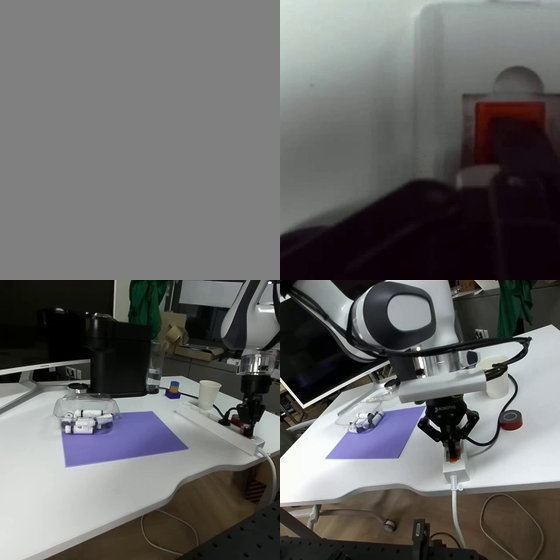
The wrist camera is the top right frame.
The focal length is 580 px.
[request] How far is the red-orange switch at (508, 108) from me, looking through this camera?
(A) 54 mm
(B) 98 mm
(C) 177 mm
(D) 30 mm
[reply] (C) 177 mm
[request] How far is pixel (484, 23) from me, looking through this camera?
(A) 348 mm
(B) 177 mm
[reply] (B) 177 mm
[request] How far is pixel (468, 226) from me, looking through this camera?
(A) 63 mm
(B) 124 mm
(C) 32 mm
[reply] (B) 124 mm
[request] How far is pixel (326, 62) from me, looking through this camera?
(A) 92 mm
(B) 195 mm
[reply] (B) 195 mm
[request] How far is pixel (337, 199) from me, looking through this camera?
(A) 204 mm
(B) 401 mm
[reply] (A) 204 mm
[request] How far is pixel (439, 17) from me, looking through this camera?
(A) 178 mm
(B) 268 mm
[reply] (A) 178 mm
